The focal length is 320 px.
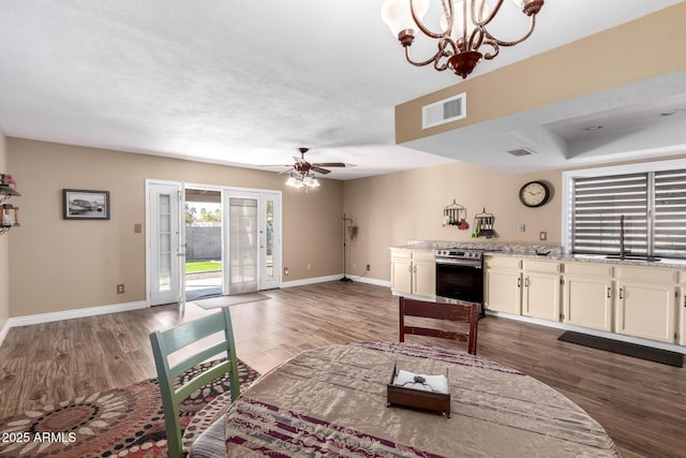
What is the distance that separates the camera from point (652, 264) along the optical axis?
3.47m

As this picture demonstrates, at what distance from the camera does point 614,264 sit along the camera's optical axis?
3.71 m

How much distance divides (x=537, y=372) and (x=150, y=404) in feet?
10.8

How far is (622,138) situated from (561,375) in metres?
2.87

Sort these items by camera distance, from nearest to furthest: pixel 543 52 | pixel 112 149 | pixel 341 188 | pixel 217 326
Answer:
1. pixel 217 326
2. pixel 543 52
3. pixel 112 149
4. pixel 341 188

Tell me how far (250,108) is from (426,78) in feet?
5.66

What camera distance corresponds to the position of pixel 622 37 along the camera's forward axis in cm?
185

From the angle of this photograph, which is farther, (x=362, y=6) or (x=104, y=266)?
(x=104, y=266)

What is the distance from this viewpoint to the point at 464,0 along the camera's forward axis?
49.6 inches

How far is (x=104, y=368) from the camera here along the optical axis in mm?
3057

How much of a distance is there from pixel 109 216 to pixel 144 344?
7.69ft

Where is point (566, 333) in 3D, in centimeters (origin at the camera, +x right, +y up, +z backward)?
(280, -130, -405)

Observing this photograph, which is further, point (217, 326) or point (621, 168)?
point (621, 168)

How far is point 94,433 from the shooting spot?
6.94ft

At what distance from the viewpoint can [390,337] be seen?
12.6ft

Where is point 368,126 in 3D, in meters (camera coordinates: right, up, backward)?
(0.30, 1.21, -3.79)

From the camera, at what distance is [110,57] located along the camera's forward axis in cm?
226

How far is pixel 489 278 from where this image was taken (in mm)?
4812

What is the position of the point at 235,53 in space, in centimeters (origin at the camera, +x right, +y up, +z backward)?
(-74, 120, -221)

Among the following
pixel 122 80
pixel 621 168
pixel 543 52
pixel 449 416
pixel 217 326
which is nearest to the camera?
pixel 449 416

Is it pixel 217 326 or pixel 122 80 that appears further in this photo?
pixel 122 80

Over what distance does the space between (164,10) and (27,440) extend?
275cm

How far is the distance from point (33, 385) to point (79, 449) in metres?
1.27
